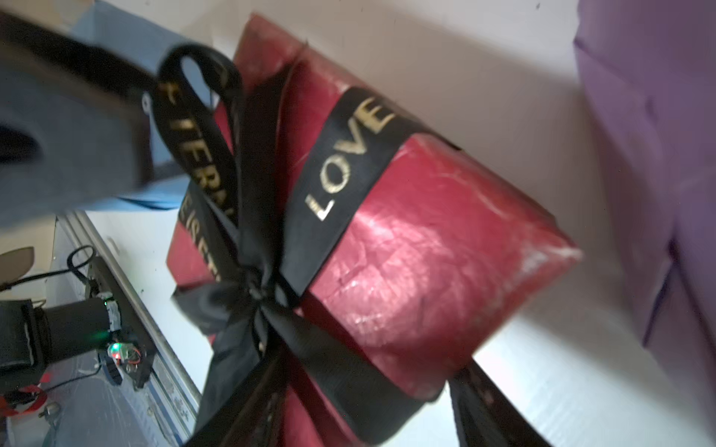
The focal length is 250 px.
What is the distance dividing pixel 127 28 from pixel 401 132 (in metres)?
0.245

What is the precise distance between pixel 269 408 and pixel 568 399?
0.135 meters

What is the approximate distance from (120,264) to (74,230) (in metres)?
0.176

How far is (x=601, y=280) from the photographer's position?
0.112 m

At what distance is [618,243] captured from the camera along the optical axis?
0.353 ft

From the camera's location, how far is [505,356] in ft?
0.427

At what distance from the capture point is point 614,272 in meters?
0.110

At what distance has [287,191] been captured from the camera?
0.288ft

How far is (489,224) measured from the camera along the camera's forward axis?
0.204ft

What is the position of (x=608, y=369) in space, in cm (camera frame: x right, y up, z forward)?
(10.9, -6.3, 11.2)

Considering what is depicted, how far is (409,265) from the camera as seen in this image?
2.77 inches

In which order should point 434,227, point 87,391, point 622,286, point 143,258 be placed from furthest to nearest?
point 87,391
point 143,258
point 622,286
point 434,227

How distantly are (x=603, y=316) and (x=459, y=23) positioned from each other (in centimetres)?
15.0

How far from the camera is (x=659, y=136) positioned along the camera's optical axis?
0.097 m

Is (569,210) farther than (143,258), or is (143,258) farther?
(143,258)

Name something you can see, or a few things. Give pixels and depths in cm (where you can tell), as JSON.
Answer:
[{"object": "black bow", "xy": [255, 286]}, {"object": "dark red box", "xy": [426, 251], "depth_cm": 6.8}]

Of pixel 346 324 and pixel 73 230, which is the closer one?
pixel 346 324

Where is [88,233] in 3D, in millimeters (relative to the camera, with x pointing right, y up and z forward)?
(-440, -22, 400)
